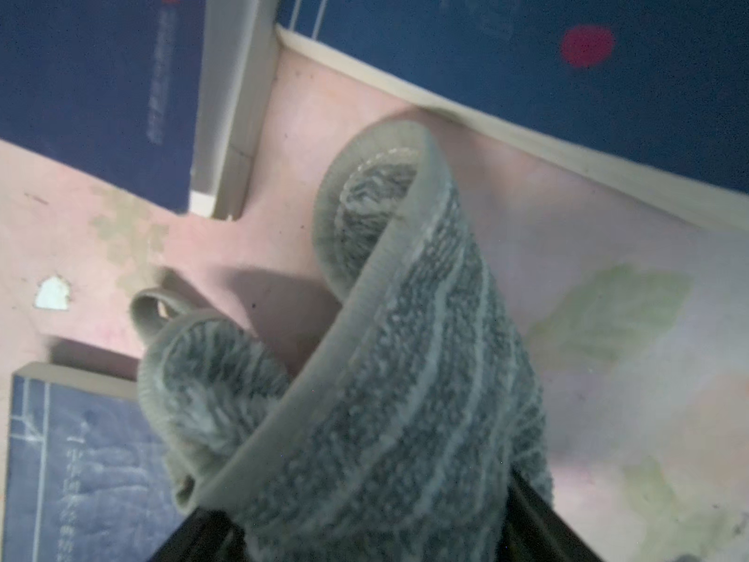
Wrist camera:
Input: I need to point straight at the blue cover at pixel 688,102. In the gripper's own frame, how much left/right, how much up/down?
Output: 0.073 m to the right, 0.091 m up.
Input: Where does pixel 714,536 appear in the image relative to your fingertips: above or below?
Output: Below.
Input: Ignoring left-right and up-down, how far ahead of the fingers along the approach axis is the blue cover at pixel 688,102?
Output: Approximately 0.017 m.
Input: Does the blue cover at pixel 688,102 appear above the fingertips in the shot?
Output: Yes.
